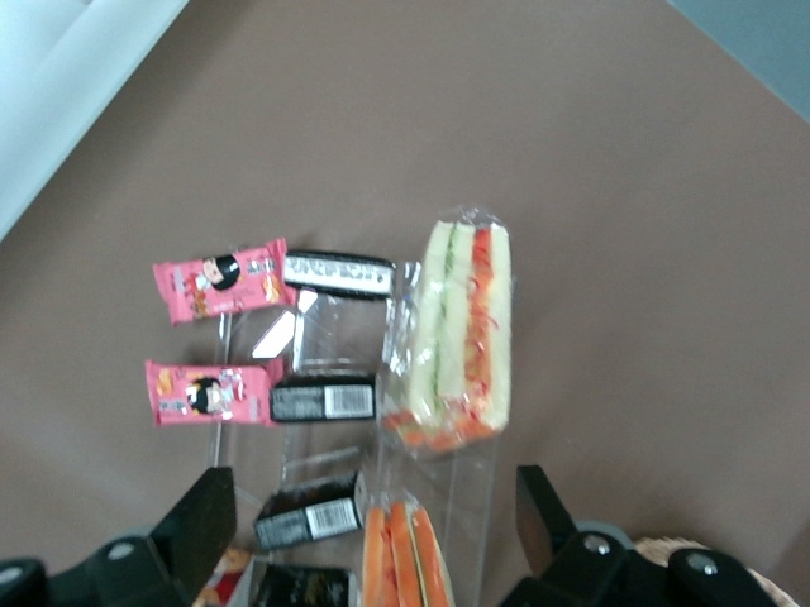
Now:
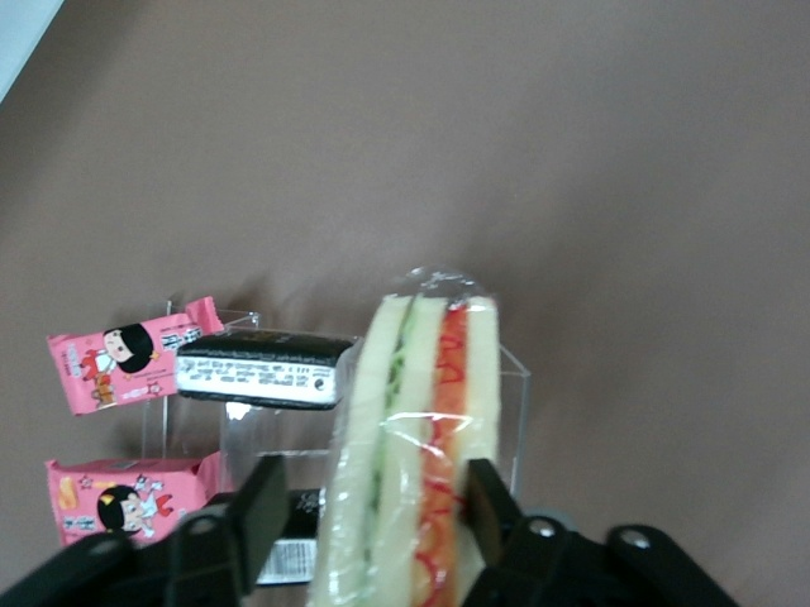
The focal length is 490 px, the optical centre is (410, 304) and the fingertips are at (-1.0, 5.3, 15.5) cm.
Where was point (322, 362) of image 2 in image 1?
[381, 264]
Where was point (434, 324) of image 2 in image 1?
[470, 237]
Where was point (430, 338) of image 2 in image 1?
[468, 244]
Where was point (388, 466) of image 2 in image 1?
[449, 301]
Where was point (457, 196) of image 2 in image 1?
[463, 178]
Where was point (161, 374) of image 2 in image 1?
[244, 293]
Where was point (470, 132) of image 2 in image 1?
[474, 133]
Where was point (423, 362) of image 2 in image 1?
[465, 255]
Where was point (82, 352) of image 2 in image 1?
[186, 273]
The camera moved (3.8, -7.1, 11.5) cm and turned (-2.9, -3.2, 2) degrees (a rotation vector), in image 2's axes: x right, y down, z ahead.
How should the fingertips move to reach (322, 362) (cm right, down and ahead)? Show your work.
Match in image 1: (381, 264)
Lens distortion: small
With the camera's turn undone = (381, 264) rotated by (2.9, 3.2, -2) degrees = (407, 240)
Parallax in y = 240 − 362 = -122 px
Pixels from centre = 240 − 304 = -64 px
Depth = (focal length × move down − pixels from centre × move ahead) ÷ parallax = (490 × (-7.1) − (-64) × 11.5) ÷ (-122) = (-3479 − (-736)) ÷ (-122) = -2743 ÷ (-122) = 22.5 cm
Right of the camera = (x − centre x) × depth ÷ focal length = (322 − 410) × 22.5 ÷ 490 = -4.0 cm
Down from the camera = (y − centre y) × depth ÷ focal length = (362 − 304) × 22.5 ÷ 490 = 2.7 cm
Offset = (right, down, depth) − fingertips = (-4.0, 2.7, 22.5) − (-1.0, 5.3, 15.5) = (-3.0, -2.6, 7.0) cm
Between the fingers? no
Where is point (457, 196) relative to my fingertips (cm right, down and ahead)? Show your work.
Match in image 1: (463, 178)
Lens distortion: small
With the camera's turn undone = (463, 178) rotated by (2.9, 3.2, -2) degrees = (487, 148)
Parallax in y = 148 − 196 = -48 px
Pixels from centre = 148 − 304 = -156 px
Depth = (focal length × move down − pixels from centre × move ahead) ÷ parallax = (490 × (-7.1) − (-156) × 11.5) ÷ (-48) = (-3479 − (-1794)) ÷ (-48) = -1685 ÷ (-48) = 35.1 cm
Right of the camera = (x − centre x) × depth ÷ focal length = (457 − 410) × 35.1 ÷ 490 = 3.4 cm
Down from the camera = (y − centre y) × depth ÷ focal length = (196 − 304) × 35.1 ÷ 490 = -7.7 cm
Offset = (right, down, depth) − fingertips = (3.4, -7.7, 35.1) − (-1.0, 5.3, 15.5) = (4.4, -13.0, 19.6) cm
Between the fingers? no
